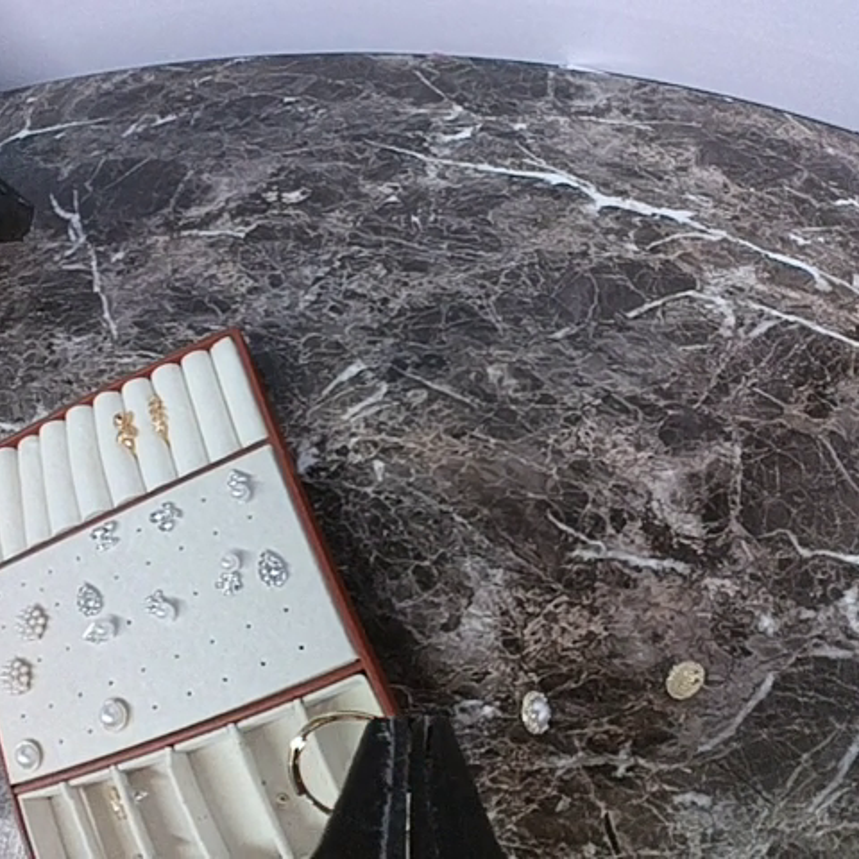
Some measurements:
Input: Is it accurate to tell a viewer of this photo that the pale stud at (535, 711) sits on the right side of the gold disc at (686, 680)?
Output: no
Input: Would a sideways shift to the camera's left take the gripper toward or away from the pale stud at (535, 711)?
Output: away from
